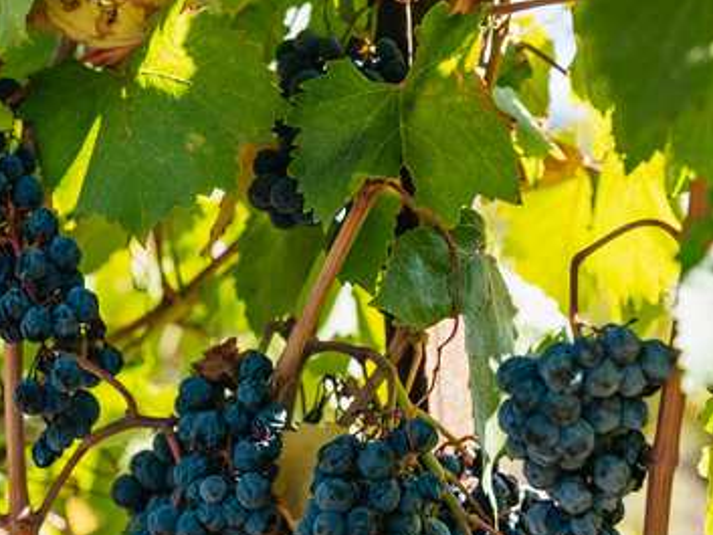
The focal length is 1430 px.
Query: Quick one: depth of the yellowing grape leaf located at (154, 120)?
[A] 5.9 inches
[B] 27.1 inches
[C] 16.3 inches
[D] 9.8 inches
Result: [B]
